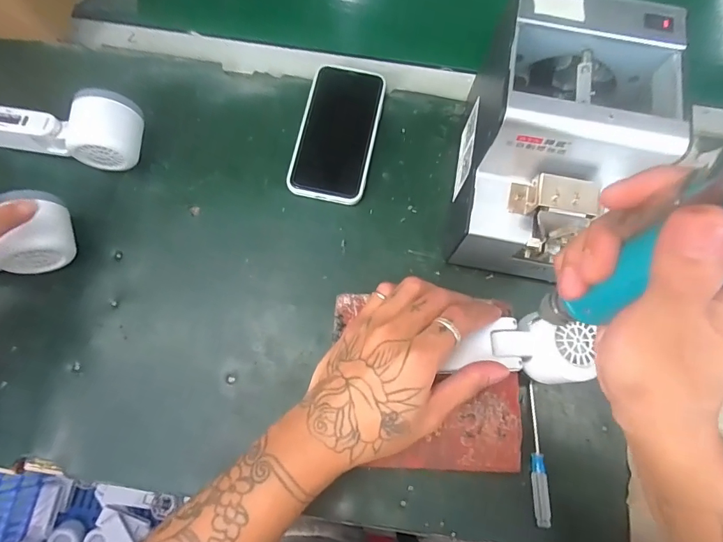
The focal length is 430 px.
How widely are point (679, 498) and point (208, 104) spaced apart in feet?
1.586

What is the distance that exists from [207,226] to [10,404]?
22.1 centimetres

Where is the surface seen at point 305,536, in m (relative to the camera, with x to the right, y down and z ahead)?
(-0.062, 0.297, 0.485)

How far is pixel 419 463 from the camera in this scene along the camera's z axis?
32.0cm

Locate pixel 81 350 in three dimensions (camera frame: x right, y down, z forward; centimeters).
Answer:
(-23.9, 6.8, 37.2)

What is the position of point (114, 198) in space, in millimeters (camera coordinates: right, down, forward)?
(-235, -69, 414)

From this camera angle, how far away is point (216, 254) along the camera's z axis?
1.326 feet

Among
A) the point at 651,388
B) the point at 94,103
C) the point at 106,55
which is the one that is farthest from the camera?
the point at 106,55

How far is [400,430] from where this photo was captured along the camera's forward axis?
0.900 feet

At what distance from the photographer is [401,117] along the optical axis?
0.446m

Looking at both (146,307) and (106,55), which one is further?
(106,55)

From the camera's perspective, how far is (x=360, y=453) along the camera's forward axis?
0.279m

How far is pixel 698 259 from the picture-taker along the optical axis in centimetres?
15.1

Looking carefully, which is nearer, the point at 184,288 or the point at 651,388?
the point at 651,388

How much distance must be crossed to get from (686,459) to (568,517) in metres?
0.188

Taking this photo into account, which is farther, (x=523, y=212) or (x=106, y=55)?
(x=106, y=55)

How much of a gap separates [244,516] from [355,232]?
0.814 ft

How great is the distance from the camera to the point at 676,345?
6.99 inches

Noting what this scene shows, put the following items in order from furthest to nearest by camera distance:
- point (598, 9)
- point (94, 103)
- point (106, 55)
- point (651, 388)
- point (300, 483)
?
point (106, 55)
point (94, 103)
point (598, 9)
point (300, 483)
point (651, 388)

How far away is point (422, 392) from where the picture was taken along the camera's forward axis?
0.275 meters

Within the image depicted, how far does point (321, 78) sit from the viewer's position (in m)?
0.444

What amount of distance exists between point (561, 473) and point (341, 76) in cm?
42.0

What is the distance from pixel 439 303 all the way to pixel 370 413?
88mm
